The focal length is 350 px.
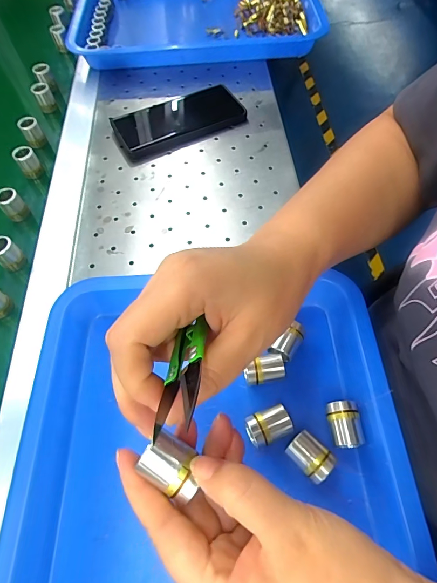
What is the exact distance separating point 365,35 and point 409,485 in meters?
2.313

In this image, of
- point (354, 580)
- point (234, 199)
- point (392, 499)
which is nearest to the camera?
point (354, 580)

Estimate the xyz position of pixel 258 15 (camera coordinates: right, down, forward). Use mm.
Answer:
(62, -428, 543)

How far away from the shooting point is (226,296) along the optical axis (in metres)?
0.156

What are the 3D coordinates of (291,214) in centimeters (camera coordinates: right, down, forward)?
(4.8, -5.0, 22.9)

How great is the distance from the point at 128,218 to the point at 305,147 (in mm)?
1291

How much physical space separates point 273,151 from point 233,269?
0.312m

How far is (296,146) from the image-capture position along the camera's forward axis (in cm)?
147.8

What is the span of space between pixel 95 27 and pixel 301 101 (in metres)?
1.283

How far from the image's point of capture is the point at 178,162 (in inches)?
16.54

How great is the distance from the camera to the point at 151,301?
0.146 meters

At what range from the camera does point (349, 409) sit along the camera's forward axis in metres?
0.251

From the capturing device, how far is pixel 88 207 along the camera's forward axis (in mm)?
390

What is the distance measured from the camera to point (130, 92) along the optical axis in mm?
505

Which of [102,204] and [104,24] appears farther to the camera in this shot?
[104,24]

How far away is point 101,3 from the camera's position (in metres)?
0.603

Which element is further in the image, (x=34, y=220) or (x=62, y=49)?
(x=62, y=49)

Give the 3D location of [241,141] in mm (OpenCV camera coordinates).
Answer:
(29, -185, 433)

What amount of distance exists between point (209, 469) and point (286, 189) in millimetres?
314

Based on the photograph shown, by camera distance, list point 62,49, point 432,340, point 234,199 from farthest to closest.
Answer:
point 62,49 → point 234,199 → point 432,340

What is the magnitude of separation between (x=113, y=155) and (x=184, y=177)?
0.102 metres

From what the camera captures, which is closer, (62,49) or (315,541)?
(315,541)

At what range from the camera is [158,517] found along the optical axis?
0.511 feet
